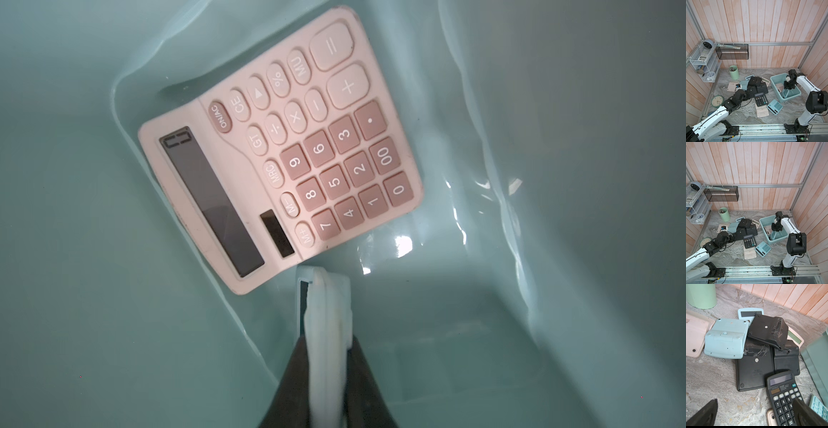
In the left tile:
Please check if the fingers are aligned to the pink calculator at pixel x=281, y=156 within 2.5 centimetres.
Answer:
No.
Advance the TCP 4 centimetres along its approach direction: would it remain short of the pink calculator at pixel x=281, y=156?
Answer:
Yes.
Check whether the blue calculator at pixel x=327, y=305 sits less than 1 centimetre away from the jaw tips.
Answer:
No.
